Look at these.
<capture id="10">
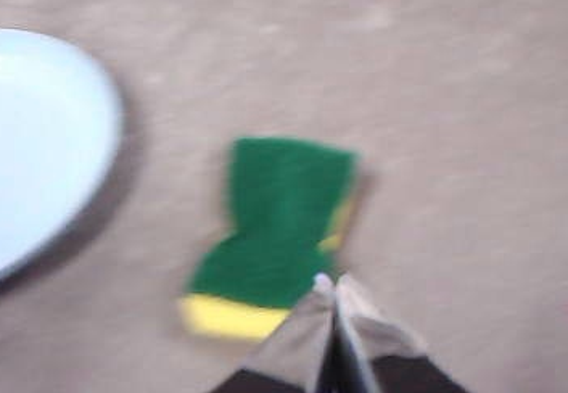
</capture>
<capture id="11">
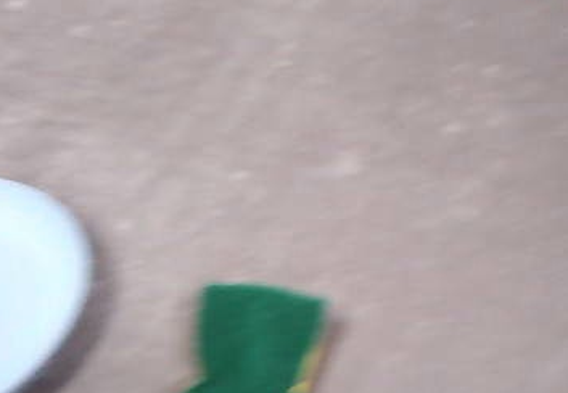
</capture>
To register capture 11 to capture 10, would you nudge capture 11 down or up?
up

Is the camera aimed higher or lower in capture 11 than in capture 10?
higher

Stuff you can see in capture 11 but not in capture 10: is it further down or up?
up

